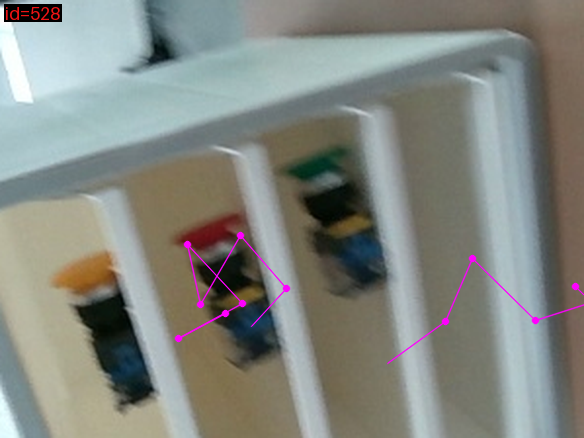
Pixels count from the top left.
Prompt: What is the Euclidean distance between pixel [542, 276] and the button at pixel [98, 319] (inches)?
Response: 9.5 inches

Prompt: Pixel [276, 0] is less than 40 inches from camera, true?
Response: Yes

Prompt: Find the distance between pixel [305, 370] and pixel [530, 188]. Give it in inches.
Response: approx 6.0 inches

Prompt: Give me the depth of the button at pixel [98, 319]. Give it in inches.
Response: It's roughly 15.0 inches from the lens.

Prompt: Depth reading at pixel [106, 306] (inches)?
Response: Roughly 15.0 inches.

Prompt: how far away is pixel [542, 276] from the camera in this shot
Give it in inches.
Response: Close to 16.7 inches.

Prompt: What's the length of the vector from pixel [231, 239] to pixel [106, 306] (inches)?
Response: Roughly 2.9 inches.

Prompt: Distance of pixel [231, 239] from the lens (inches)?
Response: Its depth is about 15.6 inches.

